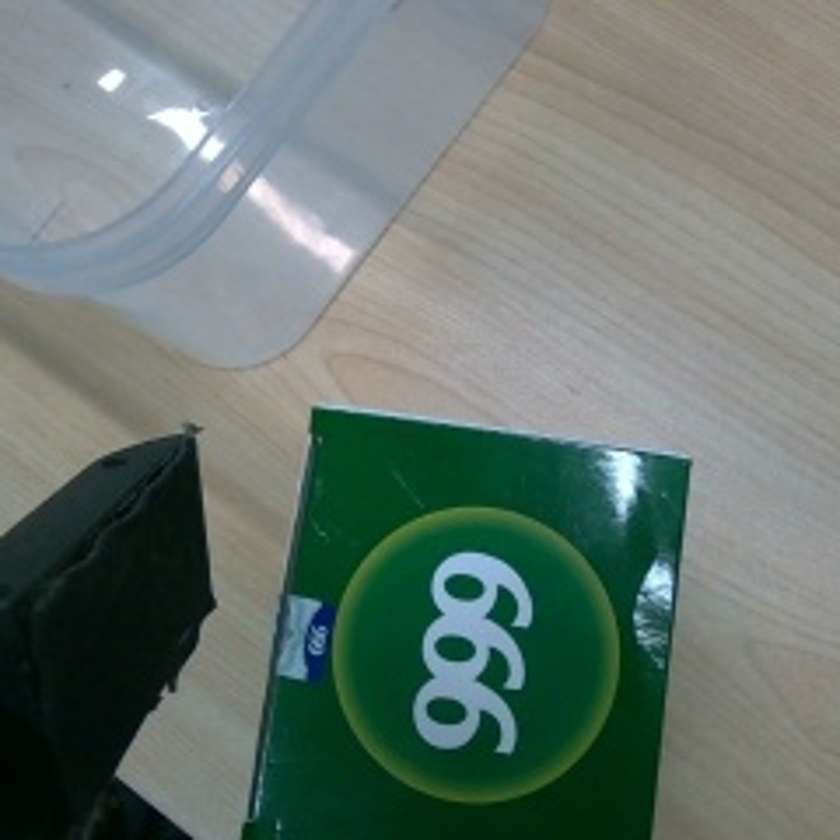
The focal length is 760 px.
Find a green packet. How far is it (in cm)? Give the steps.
Pixel: (470, 687)
Endpoints: (280, 622), (665, 670)
Apparent size = √((665 − 280)² + (670 − 622)²) = 388 px
Physical size ≈ 7.3 cm
Distance = focal length × physical size / apparent size = 760 × 7.3 / 388 = 14.3 cm
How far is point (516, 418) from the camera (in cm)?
22.7
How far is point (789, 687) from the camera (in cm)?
21.1
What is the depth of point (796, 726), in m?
0.210
